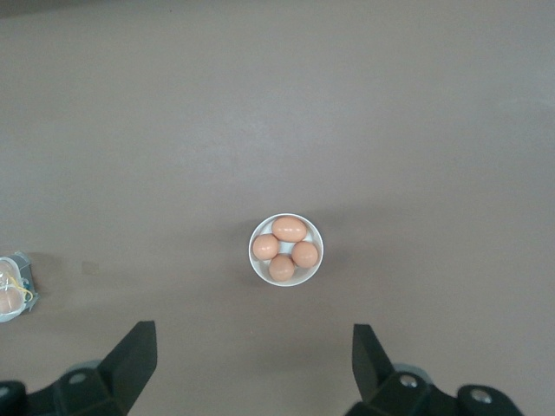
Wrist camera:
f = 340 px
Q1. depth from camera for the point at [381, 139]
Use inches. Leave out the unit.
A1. 22.3

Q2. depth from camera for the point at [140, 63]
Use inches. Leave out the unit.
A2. 21.4

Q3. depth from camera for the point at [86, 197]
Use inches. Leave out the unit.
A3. 22.3

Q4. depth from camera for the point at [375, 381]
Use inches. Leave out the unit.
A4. 4.5

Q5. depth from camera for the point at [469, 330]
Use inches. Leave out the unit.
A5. 24.0

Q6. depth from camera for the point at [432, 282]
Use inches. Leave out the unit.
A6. 23.5

